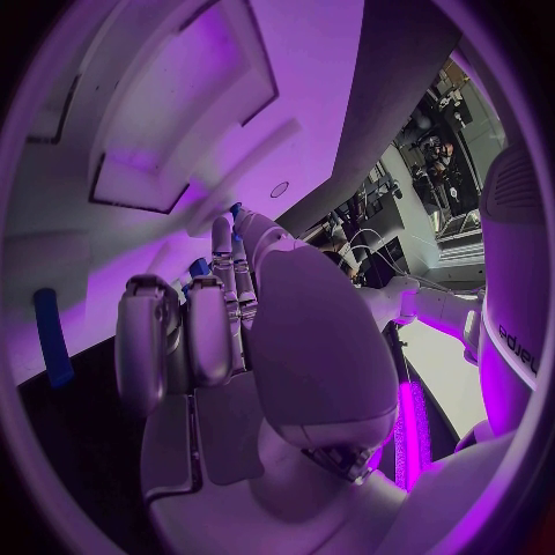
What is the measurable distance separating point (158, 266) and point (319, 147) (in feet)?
0.595

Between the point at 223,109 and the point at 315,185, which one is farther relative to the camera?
the point at 315,185

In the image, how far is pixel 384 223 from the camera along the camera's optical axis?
49.11 inches

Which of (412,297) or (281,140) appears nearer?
(281,140)

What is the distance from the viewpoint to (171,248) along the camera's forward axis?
11.9 cm

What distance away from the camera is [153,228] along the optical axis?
0.087 metres

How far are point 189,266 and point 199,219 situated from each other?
0.077 m

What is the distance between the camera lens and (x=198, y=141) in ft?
0.165

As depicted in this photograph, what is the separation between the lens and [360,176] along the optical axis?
1.147 feet

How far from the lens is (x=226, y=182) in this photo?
10.0 centimetres

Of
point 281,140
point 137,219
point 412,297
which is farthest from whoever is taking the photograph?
point 412,297

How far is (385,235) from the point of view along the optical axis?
1259 millimetres

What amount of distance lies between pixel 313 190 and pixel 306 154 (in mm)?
124

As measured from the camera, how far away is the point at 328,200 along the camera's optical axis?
397 millimetres

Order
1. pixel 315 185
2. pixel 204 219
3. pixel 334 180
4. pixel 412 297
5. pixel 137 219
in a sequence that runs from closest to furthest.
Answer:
1. pixel 137 219
2. pixel 204 219
3. pixel 315 185
4. pixel 334 180
5. pixel 412 297

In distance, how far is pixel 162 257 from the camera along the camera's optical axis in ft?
0.388

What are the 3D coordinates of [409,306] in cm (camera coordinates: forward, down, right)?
(35.2, 7.1, 40.4)

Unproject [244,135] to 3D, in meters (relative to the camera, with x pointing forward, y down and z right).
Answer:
(0.076, -0.066, -0.017)

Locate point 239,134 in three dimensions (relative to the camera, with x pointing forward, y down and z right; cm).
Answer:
(7.3, -6.4, -1.9)

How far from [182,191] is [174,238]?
0.069m

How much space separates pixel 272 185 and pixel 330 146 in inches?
3.02

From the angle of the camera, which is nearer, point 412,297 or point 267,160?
point 267,160

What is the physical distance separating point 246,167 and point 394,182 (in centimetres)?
160.6
